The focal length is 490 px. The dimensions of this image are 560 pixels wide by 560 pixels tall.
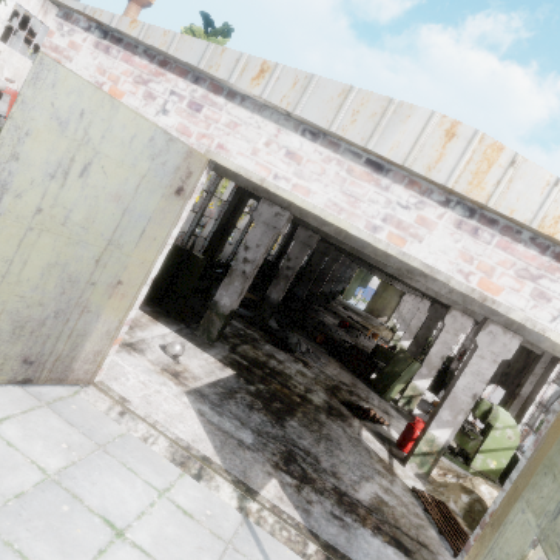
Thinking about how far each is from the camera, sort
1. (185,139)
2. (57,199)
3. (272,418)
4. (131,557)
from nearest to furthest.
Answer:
(131,557) < (57,199) < (185,139) < (272,418)

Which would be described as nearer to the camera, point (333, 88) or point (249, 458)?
point (333, 88)

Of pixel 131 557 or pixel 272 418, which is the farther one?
pixel 272 418

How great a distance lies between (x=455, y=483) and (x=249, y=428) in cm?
567

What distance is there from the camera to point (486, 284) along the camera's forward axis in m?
6.35

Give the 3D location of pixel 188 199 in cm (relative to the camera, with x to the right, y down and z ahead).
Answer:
(-136, -120, 718)

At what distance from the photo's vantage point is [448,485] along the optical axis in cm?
1182

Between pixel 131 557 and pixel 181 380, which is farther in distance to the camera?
pixel 181 380

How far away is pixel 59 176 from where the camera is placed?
539 cm

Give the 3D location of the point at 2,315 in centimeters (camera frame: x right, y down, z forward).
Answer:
(-331, 41, 567)

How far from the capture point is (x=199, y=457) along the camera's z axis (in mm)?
7211

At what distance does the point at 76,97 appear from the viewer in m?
5.11

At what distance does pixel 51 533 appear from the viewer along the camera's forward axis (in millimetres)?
4637

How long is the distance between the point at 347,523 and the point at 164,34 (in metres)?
7.84

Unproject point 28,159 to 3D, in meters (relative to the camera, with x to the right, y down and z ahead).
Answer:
(-2.67, -1.29, 5.03)

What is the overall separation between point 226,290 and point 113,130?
7.37 metres

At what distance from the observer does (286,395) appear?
12106 mm

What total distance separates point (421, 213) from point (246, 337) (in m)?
9.76

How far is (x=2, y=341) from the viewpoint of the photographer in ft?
19.2

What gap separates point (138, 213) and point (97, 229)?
1.99 ft

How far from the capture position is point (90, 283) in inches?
254

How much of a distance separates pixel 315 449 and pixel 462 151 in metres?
6.35

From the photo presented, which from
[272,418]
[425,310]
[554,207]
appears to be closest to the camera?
[554,207]
